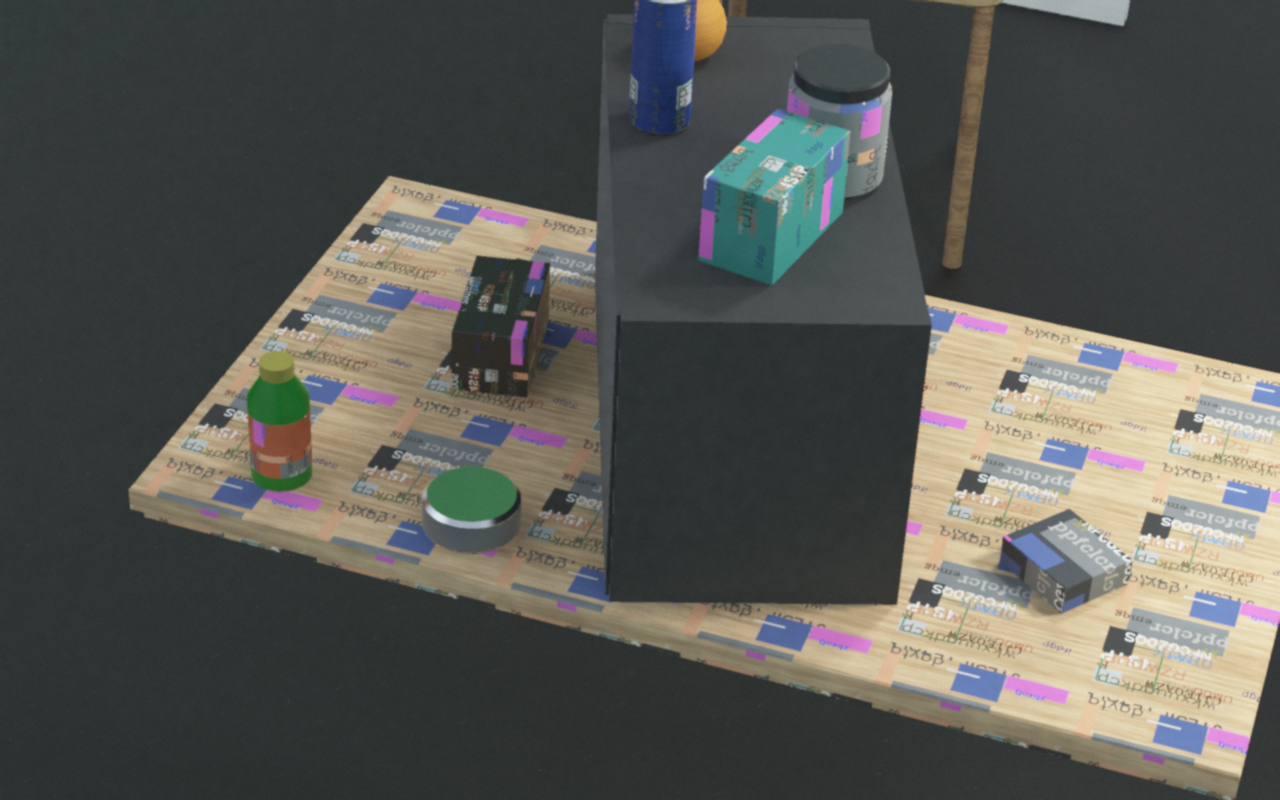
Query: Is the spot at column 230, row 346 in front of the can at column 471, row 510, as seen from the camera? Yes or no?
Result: No.
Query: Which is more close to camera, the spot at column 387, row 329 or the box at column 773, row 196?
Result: That would be the box at column 773, row 196.
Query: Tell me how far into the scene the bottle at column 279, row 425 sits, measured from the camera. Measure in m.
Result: Close to 2.35 meters.
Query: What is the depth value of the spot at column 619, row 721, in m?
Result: It's about 3.22 meters away.
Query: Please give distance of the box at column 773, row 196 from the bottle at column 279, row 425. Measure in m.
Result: I'd say 0.50 meters.
